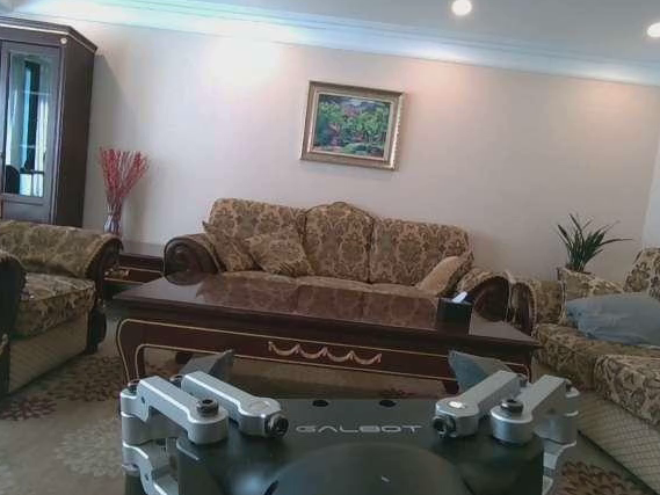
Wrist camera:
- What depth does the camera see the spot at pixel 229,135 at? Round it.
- 3.8 metres
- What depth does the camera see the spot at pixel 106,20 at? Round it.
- 3.7 metres
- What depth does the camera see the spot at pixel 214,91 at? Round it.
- 3.8 metres
